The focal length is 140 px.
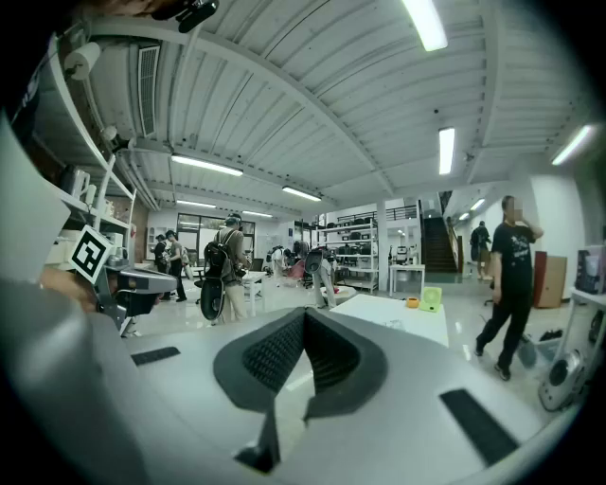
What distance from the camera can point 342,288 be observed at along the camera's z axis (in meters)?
3.209

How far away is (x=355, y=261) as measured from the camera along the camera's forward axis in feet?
13.488

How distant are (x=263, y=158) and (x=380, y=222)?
338.5 cm

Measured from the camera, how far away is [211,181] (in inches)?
123.08

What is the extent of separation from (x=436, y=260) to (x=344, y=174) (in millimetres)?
4603

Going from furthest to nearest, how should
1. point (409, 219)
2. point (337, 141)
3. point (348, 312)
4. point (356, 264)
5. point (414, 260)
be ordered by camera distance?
point (409, 219) → point (356, 264) → point (414, 260) → point (337, 141) → point (348, 312)

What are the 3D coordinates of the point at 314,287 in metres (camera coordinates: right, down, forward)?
(0.192, 0.910, 2.667)

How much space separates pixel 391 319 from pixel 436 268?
5.457 meters

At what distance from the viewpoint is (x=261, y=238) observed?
5.681 meters

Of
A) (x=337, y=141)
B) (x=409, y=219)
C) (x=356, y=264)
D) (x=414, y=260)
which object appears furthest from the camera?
(x=409, y=219)

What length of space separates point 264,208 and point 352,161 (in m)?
3.426

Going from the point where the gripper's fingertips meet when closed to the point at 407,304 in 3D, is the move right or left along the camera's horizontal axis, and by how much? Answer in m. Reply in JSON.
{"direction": "right", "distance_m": 0.738}

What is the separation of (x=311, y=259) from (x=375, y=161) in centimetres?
226.4

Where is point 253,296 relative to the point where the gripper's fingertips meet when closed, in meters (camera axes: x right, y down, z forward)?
(-0.686, 0.713, 1.689)

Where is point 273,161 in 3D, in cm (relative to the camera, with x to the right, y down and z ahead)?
(-61.8, -153.6, 256.7)

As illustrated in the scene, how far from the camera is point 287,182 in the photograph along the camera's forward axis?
336.0 cm

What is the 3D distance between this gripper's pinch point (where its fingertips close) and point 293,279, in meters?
4.680

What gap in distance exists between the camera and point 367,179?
317.5 centimetres

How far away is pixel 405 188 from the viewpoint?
3.278 meters

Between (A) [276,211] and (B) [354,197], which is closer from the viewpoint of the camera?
(B) [354,197]

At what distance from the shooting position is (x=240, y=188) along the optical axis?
3747 millimetres

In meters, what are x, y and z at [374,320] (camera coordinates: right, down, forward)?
(0.405, 0.469, 0.723)

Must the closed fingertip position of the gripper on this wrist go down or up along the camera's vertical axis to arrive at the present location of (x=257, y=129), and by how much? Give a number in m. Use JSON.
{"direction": "up", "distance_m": 1.673}

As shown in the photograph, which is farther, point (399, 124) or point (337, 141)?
point (337, 141)

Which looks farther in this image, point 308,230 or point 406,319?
point 308,230

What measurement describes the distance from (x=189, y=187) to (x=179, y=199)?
678 millimetres

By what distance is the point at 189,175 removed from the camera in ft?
8.881
